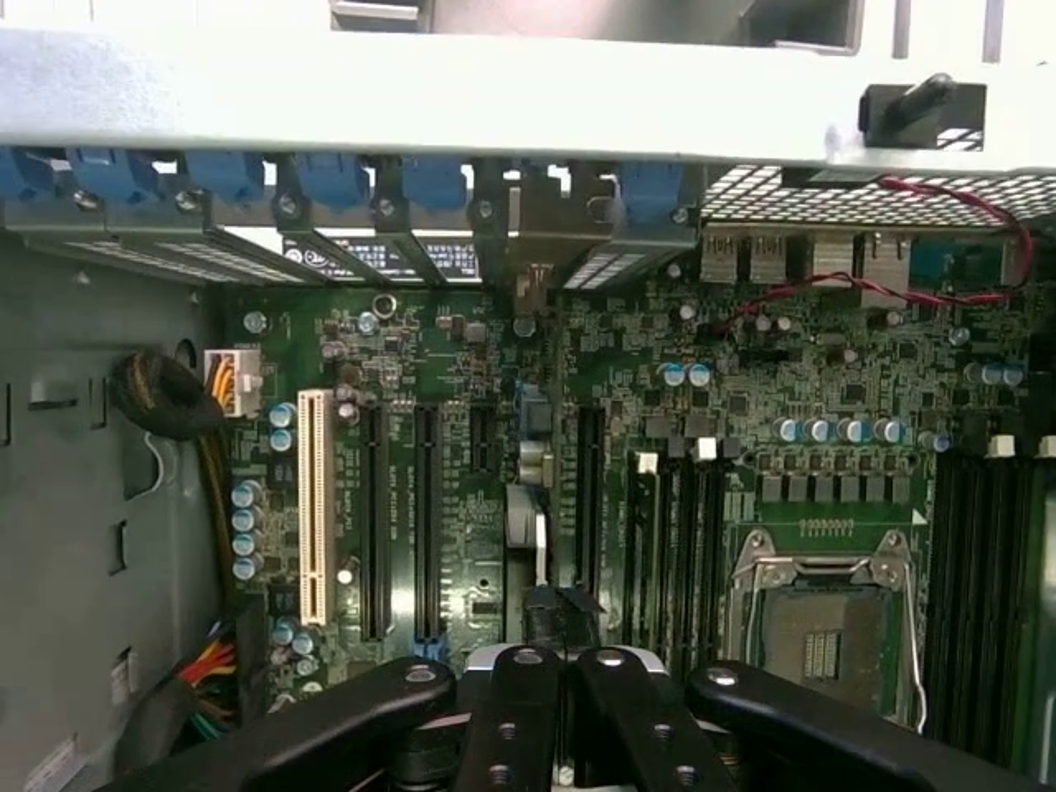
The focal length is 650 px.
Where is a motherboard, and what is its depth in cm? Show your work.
Position in the image: (713, 466)
Opposite edges: (233, 471), (933, 493)
Span in the image = sqrt((933 - 233)^2 + (493 - 471)^2) = 700 px
Actual span ≈ 27.3 cm
Depth = focal length * actual span / span in the image = 650 * 27.3 / 700 = 25.4 cm
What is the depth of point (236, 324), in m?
0.24
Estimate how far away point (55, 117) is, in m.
0.09
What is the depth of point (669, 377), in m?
0.24
